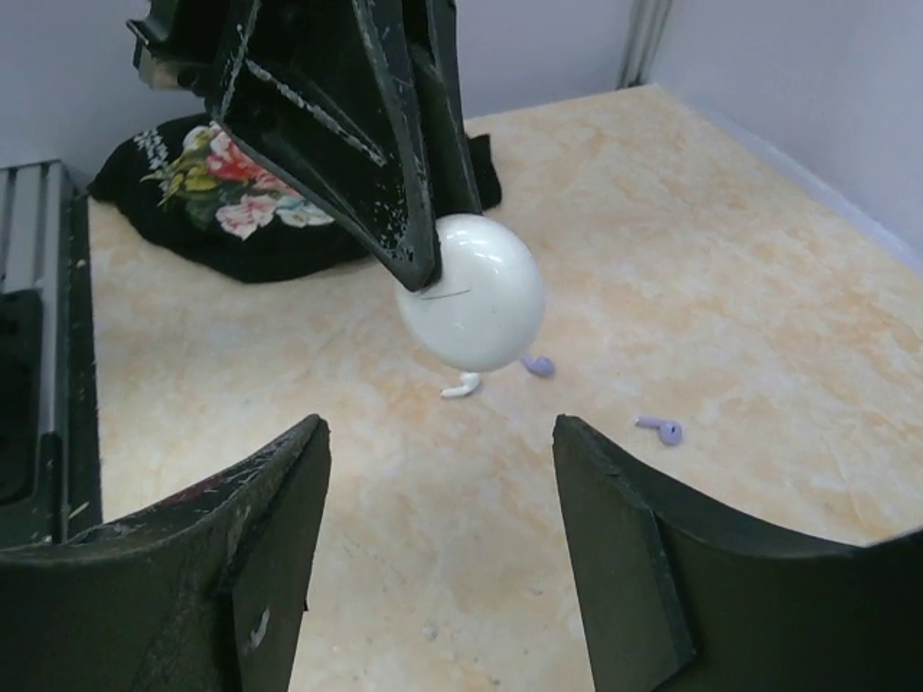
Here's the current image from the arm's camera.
The axial distance from the jaws to the lilac earbud at column 668, row 428 is 0.132 m.
With respect to the gripper tips, the lateral displacement of the black floral cloth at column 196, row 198 is 0.225 m left.
Aligning the TCP with the lilac earbud at column 668, row 428 requires a shift to the right.
The distance between the lens and the black floral cloth is 0.488 m.
